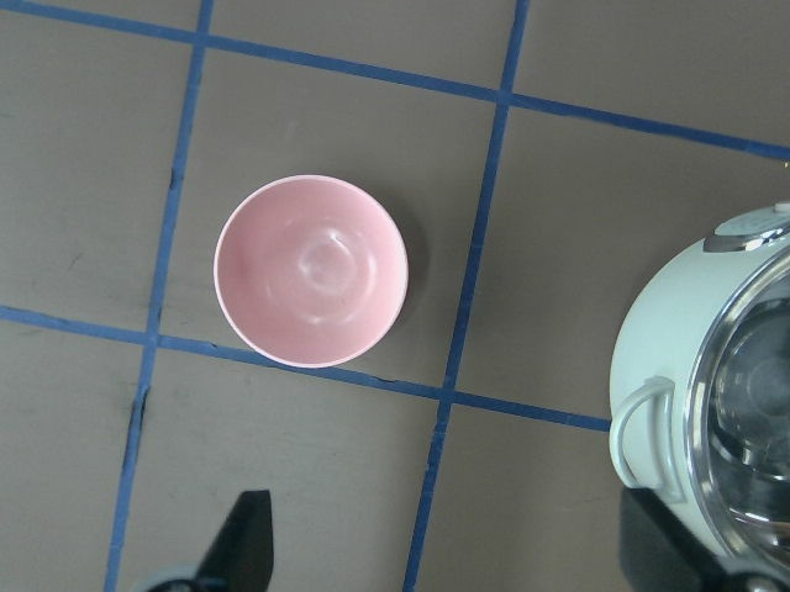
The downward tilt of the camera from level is 87°.
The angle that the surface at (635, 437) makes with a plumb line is 6°.
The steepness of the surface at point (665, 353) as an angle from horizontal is 86°.
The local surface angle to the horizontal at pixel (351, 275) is 6°.
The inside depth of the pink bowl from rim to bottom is 1.8 inches.
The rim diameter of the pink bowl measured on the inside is 5.0 inches.
